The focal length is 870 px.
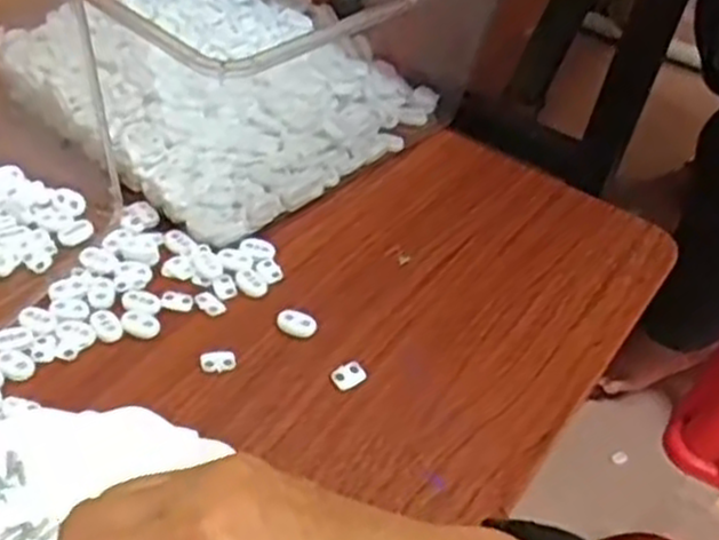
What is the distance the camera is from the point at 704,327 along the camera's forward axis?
1046 mm

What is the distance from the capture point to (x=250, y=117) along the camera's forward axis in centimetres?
59.0

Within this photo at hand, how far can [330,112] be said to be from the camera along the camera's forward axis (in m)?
0.620

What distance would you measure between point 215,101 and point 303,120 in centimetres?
6.2

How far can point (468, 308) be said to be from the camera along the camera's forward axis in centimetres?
52.9

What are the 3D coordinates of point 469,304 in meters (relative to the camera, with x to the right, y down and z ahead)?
(0.065, 0.021, 0.530)

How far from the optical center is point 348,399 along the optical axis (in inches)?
18.34

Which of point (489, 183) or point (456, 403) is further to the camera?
point (489, 183)

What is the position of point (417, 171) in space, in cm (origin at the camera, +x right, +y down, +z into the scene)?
(4.0, -6.9, 61.6)

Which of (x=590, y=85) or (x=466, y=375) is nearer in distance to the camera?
(x=466, y=375)

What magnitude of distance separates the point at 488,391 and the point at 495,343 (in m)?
0.035

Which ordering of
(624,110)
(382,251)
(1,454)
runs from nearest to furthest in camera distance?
1. (1,454)
2. (382,251)
3. (624,110)

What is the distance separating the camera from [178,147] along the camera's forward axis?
561 millimetres

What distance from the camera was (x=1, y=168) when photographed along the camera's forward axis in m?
0.531

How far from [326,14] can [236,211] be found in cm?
24.1

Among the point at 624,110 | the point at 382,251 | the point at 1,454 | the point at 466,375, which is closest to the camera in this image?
the point at 1,454

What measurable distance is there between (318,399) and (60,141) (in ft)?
0.886

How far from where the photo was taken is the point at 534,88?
74.9 centimetres

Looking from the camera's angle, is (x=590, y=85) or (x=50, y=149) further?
(x=590, y=85)

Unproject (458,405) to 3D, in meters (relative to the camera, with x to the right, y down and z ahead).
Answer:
(0.053, 0.073, 0.477)

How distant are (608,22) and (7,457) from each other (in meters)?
0.529

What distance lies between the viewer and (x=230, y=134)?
1.897 ft

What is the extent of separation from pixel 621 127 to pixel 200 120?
0.332 metres
